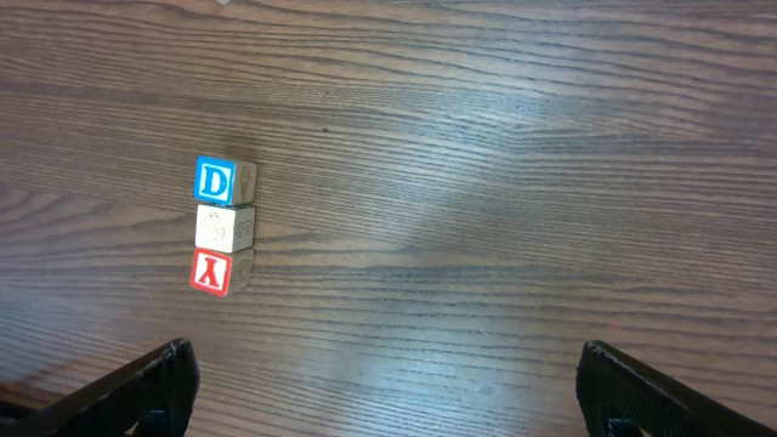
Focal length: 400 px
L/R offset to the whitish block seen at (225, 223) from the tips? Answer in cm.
left: 11.1 centimetres
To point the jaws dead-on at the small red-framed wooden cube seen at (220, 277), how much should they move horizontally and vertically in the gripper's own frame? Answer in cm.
left: 11.7 centimetres, down: 8.3 centimetres
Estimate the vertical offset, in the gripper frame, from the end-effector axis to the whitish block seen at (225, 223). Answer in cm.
down: 4.6 centimetres
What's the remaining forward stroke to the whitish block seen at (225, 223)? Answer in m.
0.172 metres
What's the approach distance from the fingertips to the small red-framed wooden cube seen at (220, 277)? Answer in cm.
16.2 centimetres
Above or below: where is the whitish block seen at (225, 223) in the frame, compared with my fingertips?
above
